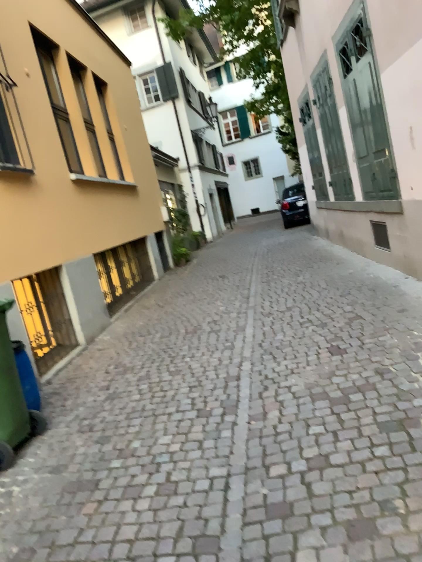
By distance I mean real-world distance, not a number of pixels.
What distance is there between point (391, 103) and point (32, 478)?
4.35 metres

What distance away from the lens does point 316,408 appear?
2832mm

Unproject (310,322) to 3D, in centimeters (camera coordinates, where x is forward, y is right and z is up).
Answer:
(457, 97, -47)

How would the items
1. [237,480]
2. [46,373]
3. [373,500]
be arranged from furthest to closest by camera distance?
[46,373], [237,480], [373,500]

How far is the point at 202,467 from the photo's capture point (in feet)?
8.18

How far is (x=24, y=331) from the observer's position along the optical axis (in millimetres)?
4000

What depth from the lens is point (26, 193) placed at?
4.80 m

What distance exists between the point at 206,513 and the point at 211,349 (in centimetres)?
240

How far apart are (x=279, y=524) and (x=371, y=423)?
32.8 inches

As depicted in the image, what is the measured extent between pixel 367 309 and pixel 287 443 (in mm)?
2339

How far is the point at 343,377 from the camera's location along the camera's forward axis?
3.15 meters

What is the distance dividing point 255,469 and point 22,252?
3285 mm

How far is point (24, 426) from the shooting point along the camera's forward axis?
3154 mm

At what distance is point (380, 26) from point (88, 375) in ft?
13.6

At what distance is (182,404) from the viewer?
335 centimetres

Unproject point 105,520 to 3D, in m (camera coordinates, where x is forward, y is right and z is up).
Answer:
(2.21, -0.49, -1.16)

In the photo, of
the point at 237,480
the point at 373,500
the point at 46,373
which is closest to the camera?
the point at 373,500

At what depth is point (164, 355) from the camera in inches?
179

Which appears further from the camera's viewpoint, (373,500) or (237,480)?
(237,480)

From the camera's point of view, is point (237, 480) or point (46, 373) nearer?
point (237, 480)

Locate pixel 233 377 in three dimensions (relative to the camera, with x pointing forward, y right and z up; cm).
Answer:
(367, 18, -80)

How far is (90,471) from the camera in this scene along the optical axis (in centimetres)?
267
